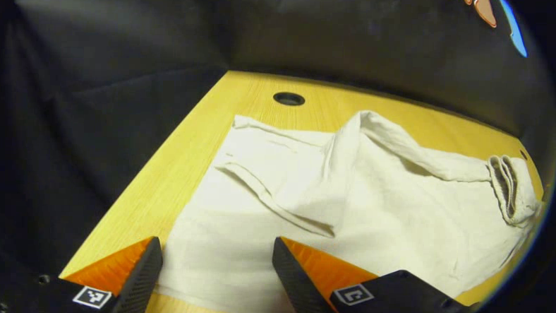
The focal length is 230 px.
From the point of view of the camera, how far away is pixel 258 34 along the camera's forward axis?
38.2 cm

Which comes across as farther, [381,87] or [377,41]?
[381,87]

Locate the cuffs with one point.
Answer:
[513, 192]

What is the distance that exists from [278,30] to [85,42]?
38.8 centimetres

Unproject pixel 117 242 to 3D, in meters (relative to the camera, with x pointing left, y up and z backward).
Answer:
(0.114, -0.077, -0.125)

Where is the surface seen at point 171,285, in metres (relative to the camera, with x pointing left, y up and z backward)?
(0.060, -0.095, -0.111)

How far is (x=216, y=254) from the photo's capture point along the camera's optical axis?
13.5 cm

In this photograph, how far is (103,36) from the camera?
0.918 feet

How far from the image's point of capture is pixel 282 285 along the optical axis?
125 mm

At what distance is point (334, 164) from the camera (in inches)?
8.34

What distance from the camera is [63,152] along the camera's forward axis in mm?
355

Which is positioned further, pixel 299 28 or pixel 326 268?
pixel 299 28

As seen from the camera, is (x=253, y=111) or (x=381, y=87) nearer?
(x=253, y=111)

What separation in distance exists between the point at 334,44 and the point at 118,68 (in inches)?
17.60

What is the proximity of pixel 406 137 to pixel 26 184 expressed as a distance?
682mm

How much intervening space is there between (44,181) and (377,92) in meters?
0.804

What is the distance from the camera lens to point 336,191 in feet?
0.628

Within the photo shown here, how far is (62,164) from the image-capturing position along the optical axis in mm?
352
